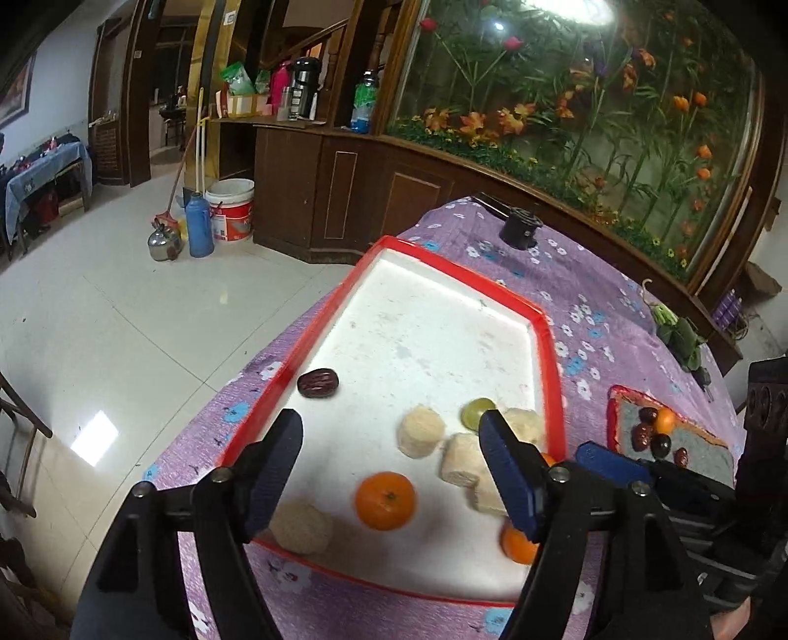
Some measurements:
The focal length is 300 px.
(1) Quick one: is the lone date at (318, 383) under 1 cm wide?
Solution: No.
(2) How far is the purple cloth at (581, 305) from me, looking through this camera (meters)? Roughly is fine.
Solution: 0.41 m.
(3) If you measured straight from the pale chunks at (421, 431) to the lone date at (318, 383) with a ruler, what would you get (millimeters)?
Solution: 72 mm.
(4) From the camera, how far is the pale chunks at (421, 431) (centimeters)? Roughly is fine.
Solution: 17 cm.
